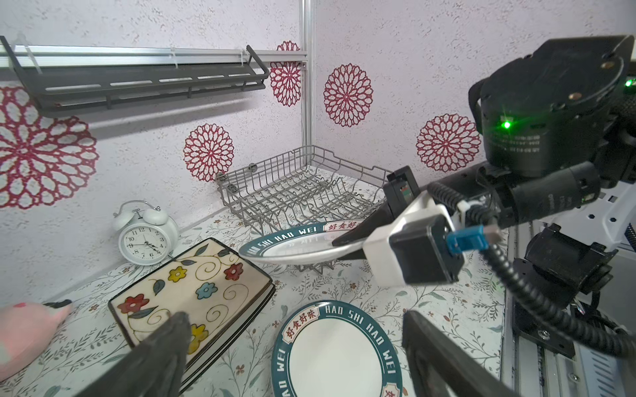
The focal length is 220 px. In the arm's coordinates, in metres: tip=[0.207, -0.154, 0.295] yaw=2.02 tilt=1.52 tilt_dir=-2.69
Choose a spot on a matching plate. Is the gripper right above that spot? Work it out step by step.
Matching plate: at (335, 358)
Spot straight below the gripper: below the picture
Gap right in the picture ≈ 0.047 m
Gap up in the picture ≈ 0.127 m
Picture right, in the arm's axes = (cos(yaw), sin(yaw)) = (cos(2.02), sin(2.02)) = (-0.434, 0.901)
Picture up, in the arm's axes = (-sin(yaw), cos(yaw)) = (-0.901, -0.434)
Move = gap right × picture right + gap up × picture up = 0.047 × (-0.434, 0.901) + 0.127 × (-0.901, -0.434) = (-0.135, -0.013) m
New position = tip + move = (0.207, -0.154) + (-0.135, -0.013) = (0.072, -0.167) m
Length of the move = √((-0.135)² + (-0.013)²) = 0.136 m
Lined up (within 0.02 m)? 0.136 ≥ 0.02, so no
